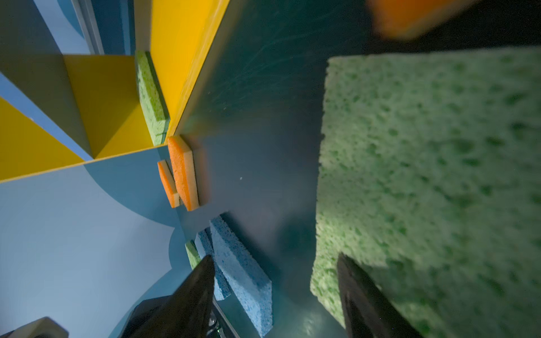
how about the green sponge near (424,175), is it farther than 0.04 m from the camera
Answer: yes
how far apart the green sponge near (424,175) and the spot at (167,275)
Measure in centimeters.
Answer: 83.1 cm
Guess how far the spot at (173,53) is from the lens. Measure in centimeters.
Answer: 22.1 cm
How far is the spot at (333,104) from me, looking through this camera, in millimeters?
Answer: 86 mm
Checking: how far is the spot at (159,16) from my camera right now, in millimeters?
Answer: 229 mm
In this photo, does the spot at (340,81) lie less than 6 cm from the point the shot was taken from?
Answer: no
